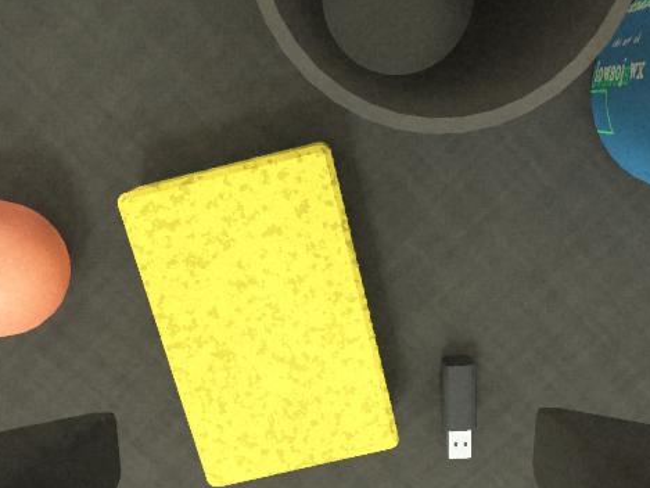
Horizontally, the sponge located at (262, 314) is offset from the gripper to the left.
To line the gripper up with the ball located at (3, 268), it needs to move 9.3 centimeters left.
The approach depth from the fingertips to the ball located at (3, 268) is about 7.9 centimeters.
